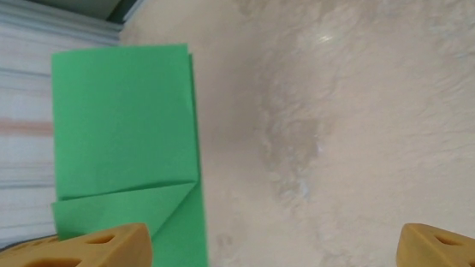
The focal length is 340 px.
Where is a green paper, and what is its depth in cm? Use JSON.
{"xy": [128, 153], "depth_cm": 23.1}
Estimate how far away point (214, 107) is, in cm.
45.0
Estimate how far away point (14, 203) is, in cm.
63.5
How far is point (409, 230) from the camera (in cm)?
8.7
